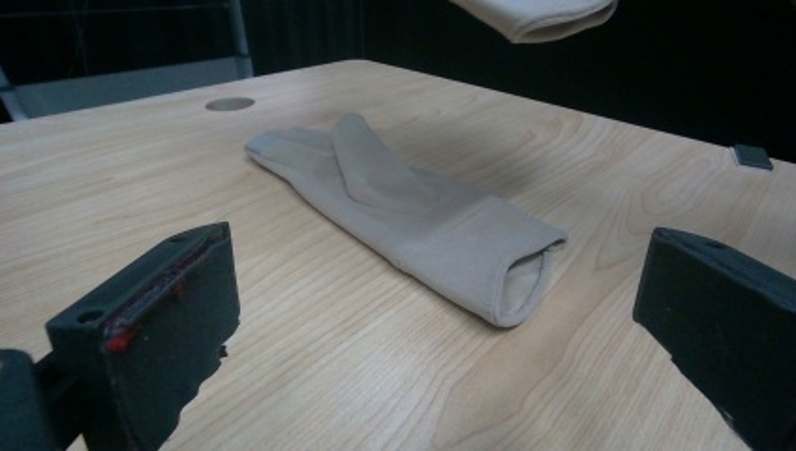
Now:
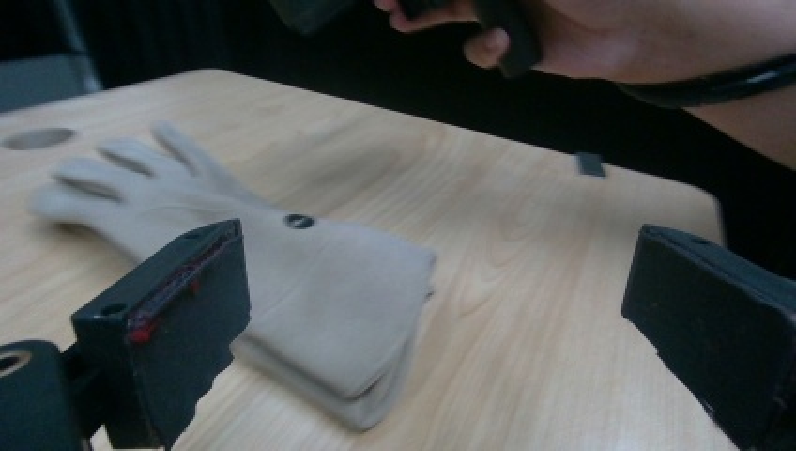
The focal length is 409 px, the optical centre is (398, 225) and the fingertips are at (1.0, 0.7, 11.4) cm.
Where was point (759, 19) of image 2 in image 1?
out of view
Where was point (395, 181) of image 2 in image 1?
[530, 154]
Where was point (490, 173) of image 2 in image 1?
[631, 156]
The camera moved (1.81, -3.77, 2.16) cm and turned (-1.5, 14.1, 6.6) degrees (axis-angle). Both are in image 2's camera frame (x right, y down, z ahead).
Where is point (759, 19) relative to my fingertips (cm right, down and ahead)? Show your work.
In image 1: out of view, so can't triangulate
Depth ≈ 18.8 cm
Right of the camera = (x - centre x) × depth / focal length = (759 - 398) × 18.8 / 409 = 16.6 cm
Down from the camera = (y - centre y) × depth / focal length = (19 - 225) × 18.8 / 409 = -9.5 cm
From the fingertips = (right, down, depth) - fingertips = (16.6, -9.5, 18.8) - (1.0, 0.7, 11.4) = (15.6, -10.2, 7.4) cm
Between the fingers? no
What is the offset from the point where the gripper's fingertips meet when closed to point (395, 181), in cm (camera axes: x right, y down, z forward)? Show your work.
In image 1: (530, 154)
Lens distortion: small
Corrected for the turn = (530, 154) rotated by (1.5, -14.1, -6.6) degrees = (417, 138)
Disparity in y = 138 - 181 = -43 px
Pixels from centre = 138 - 225 = -87 px
Depth = (focal length × move down - pixels from centre × move ahead) / disparity = (409 × (-3.77) - (-87) × 2.16) / (-43) = (-1541.93 - (-187.92)) / (-43) = -1354.01 / (-43) = 31.5 cm
Right of the camera = (x - centre x) × depth / focal length = (395 - 398) × 31.5 / 409 = -0.2 cm
Down from the camera = (y - centre y) × depth / focal length = (181 - 225) × 31.5 / 409 = -3.4 cm
From the fingertips = (right, down, depth) - fingertips = (-0.2, -3.4, 31.5) - (1.0, 0.7, 11.4) = (-1.2, -4.1, 20.1) cm
Between the fingers? no
